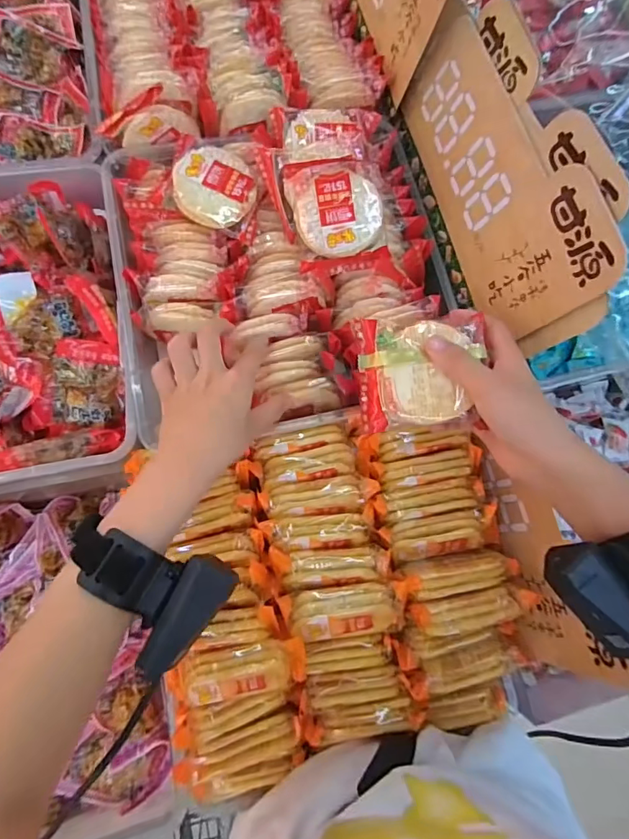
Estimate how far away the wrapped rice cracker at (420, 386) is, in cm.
35.7
